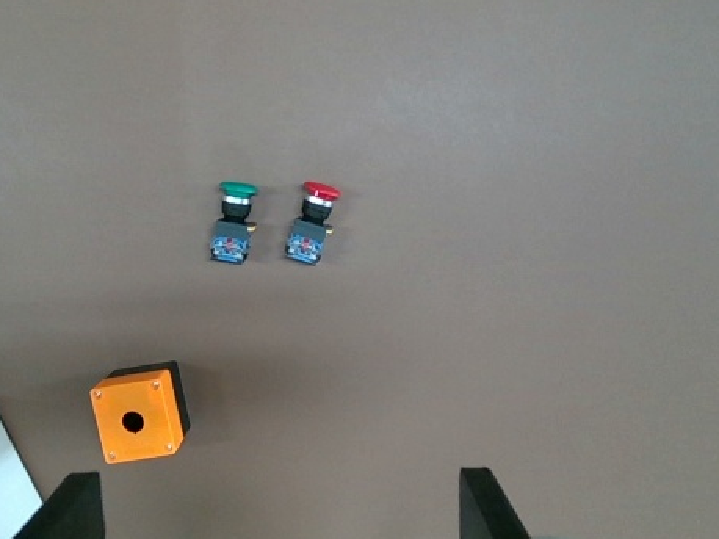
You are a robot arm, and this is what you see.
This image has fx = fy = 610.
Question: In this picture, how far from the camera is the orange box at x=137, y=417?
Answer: The range from the camera to the orange box at x=137, y=417 is 59.1 centimetres.

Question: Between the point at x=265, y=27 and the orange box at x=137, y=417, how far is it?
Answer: A string stretched from the orange box at x=137, y=417 to the point at x=265, y=27 would measure 40.8 centimetres.

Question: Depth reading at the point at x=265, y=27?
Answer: The point at x=265, y=27 lies at roughly 59.0 centimetres from the camera.

